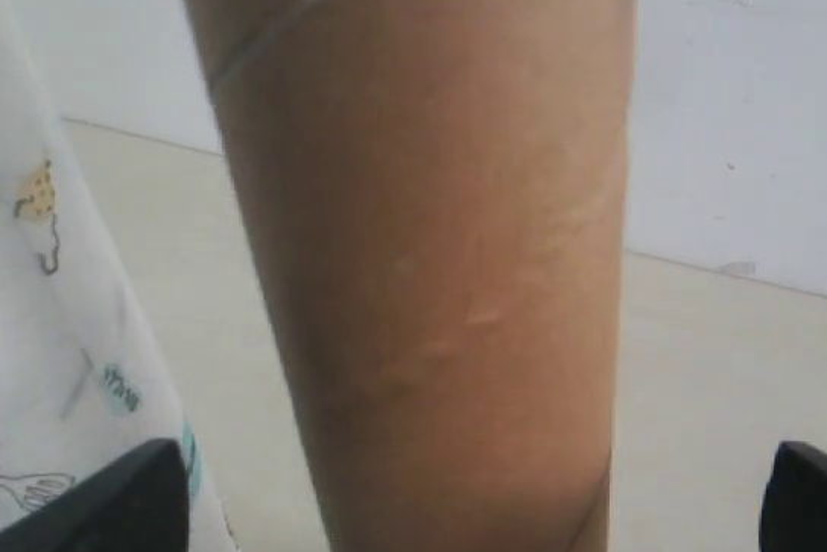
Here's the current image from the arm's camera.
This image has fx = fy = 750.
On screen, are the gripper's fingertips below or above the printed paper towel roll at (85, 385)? below
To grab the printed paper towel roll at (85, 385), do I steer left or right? left
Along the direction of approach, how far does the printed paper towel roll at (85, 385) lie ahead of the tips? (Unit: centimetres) 7.8 cm
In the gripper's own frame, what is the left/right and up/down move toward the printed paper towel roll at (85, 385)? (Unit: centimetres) left by 10.4 cm; down by 2.1 cm
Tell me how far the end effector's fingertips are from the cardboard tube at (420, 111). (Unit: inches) 2.7 in
